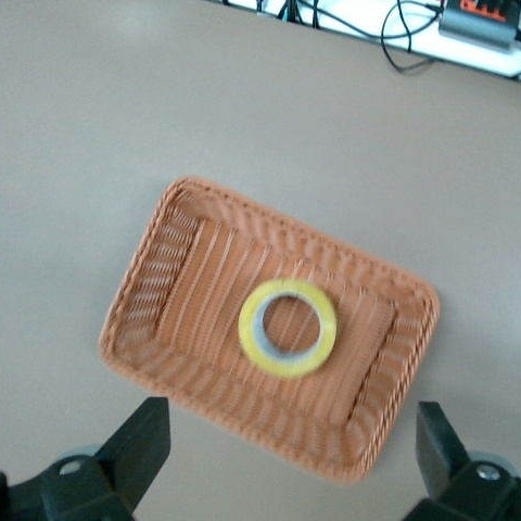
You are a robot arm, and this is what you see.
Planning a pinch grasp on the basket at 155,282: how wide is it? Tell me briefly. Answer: The real width of the basket at 155,282 is roughly 24.5 centimeters.
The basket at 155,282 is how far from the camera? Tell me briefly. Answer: The basket at 155,282 sits 52.1 centimeters from the camera.
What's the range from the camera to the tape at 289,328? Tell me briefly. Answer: The depth of the tape at 289,328 is 53.5 centimeters.
